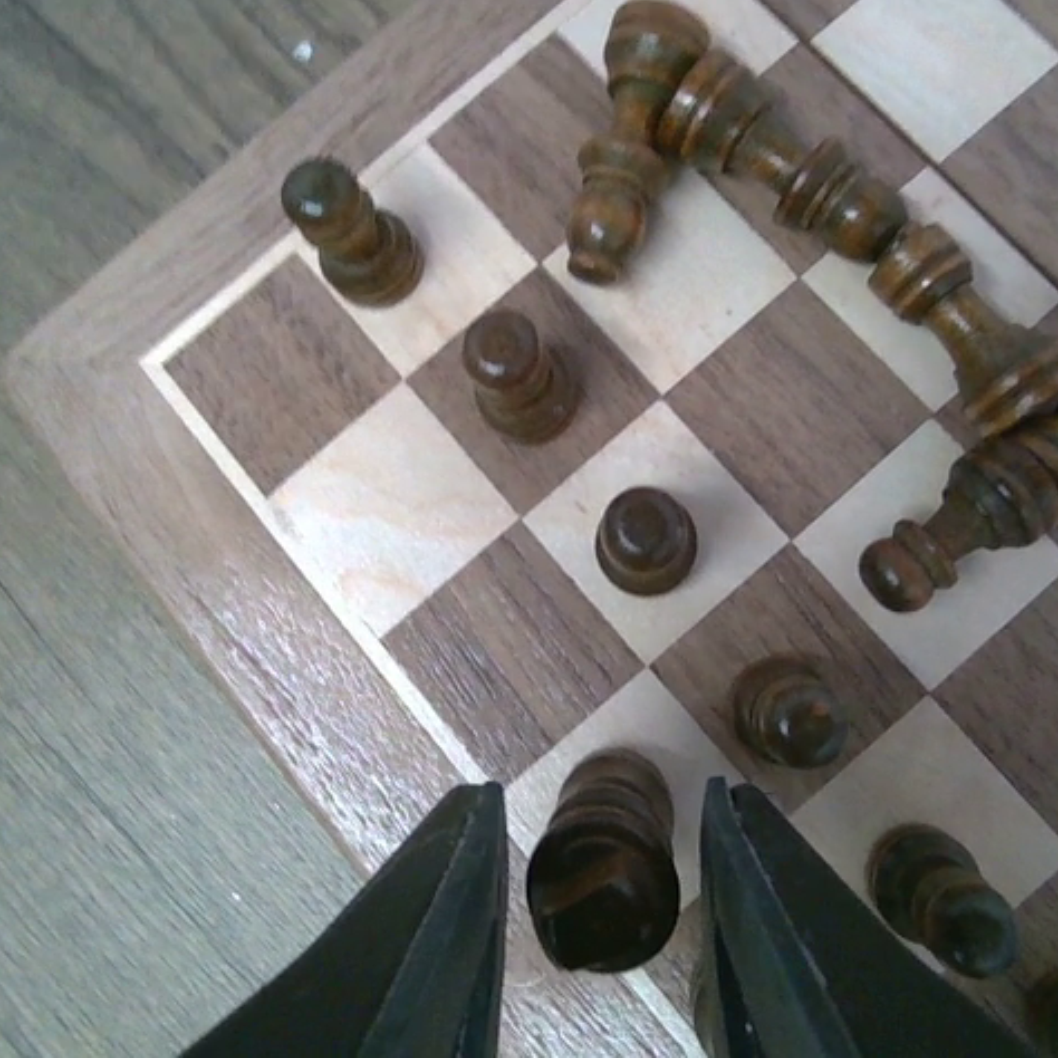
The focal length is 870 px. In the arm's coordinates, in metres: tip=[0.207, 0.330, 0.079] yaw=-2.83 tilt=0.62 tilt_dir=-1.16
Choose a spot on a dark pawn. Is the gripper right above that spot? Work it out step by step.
Dark pawn: pixel (603, 889)
Where the gripper would land: (601, 836)
Offset right in the picture: about 0.001 m
Offset up in the picture: about -0.003 m
Picture right, in the arm's axes = (cos(yaw), sin(yaw)) = (cos(-2.83), sin(-2.83)) = (-0.952, -0.307)
Picture up, in the arm's axes = (-sin(yaw), cos(yaw)) = (0.307, -0.952)
Move = offset right * picture right + offset up * picture up = 0.001 * (-0.952, -0.307) + (-0.003) * (0.307, -0.952) = (-0.002, 0.003) m
Goal = tip + move = (0.207, 0.330) + (-0.002, 0.003) = (0.205, 0.333) m
Distance to move = sqrt((-0.002)^2 + 0.003^2) = 0.004 m
Lined up (within 0.02 m)? 0.004 < 0.02, so yes
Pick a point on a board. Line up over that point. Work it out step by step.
Board: pixel (380, 572)
Where the gripper would land: (601, 836)
Offset right in the picture: about -0.039 m
Offset up in the picture: about 0.033 m
Picture right, in the arm's axes = (cos(yaw), sin(yaw)) = (cos(-2.83), sin(-2.83)) = (-0.952, -0.307)
Picture up, in the arm's axes = (-sin(yaw), cos(yaw)) = (0.307, -0.952)
Move = offset right * picture right + offset up * picture up = -0.039 * (-0.952, -0.307) + 0.033 * (0.307, -0.952) = (0.047, -0.019) m
Goal = tip + move = (0.207, 0.330) + (0.047, -0.019) = (0.254, 0.311) m
Distance to move = sqrt(0.047^2 + (-0.019)^2) = 0.051 m
Lined up before moving (within 0.02 m)? 0.051 >= 0.02, so no
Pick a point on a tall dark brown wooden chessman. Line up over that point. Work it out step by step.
Tall dark brown wooden chessman: pixel (1034, 478)
Where the gripper would land: (601, 836)
Offset right in the picture: about 0.057 m
Offset up in the picture: about 0.044 m
Picture right, in the arm's axes = (cos(yaw), sin(yaw)) = (cos(-2.83), sin(-2.83)) = (-0.952, -0.307)
Picture up, in the arm's axes = (-sin(yaw), cos(yaw)) = (0.307, -0.952)
Move = offset right * picture right + offset up * picture up = 0.057 * (-0.952, -0.307) + 0.044 * (0.307, -0.952) = (-0.041, -0.059) m
Goal = tip + move = (0.207, 0.330) + (-0.041, -0.059) = (0.166, 0.271) m
Distance to move = sqrt((-0.041)^2 + (-0.059)^2) = 0.072 m
Lined up before moving (within 0.02 m)? 0.072 >= 0.02, so no
